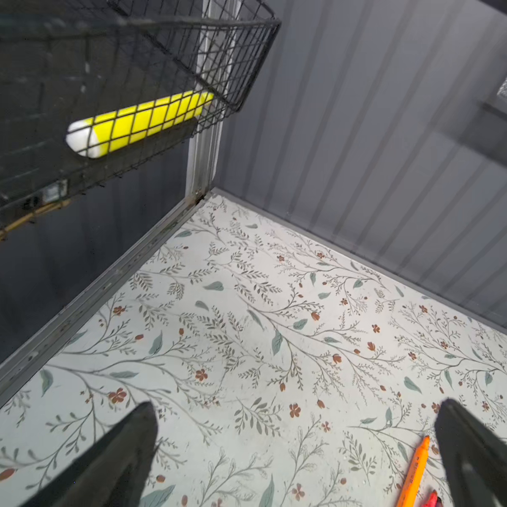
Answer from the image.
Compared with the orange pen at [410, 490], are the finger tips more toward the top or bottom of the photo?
top
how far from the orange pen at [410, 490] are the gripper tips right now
about 35.7 cm
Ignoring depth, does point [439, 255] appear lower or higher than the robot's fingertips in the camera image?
higher
